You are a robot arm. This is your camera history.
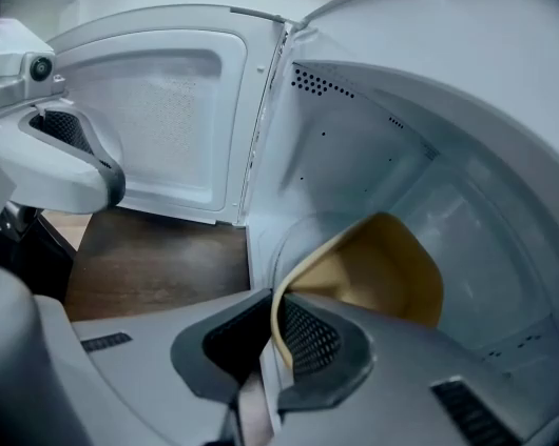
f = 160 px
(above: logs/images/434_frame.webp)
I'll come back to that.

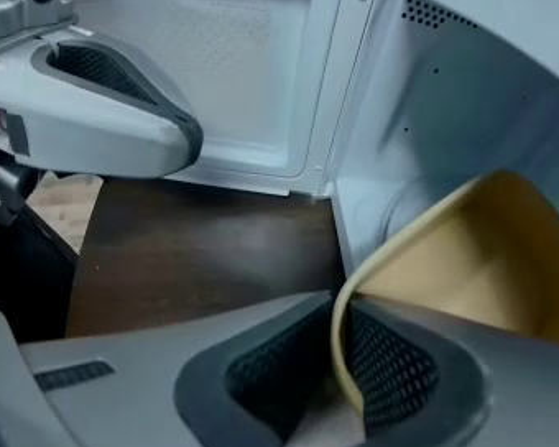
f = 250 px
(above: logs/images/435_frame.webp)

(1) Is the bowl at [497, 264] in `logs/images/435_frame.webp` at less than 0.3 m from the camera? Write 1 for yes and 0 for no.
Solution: 1
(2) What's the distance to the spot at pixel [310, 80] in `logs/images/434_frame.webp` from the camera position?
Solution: Depth: 0.098 m.
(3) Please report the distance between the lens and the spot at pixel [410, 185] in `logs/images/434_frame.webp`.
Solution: Approximately 0.227 m.
